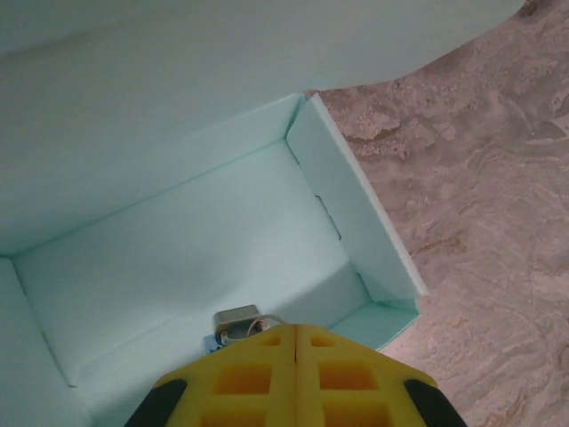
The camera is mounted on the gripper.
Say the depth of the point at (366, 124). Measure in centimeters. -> Maybe 20.6 centimeters.
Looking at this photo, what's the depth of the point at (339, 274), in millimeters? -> I'd estimate 193 millimeters.
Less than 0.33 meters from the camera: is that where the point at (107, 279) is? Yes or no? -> Yes
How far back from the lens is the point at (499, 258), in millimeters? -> About 223 millimeters.
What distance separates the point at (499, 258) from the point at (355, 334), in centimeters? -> Close to 11.9 centimeters.
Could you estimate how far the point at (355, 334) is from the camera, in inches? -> I'd estimate 6.8 inches.
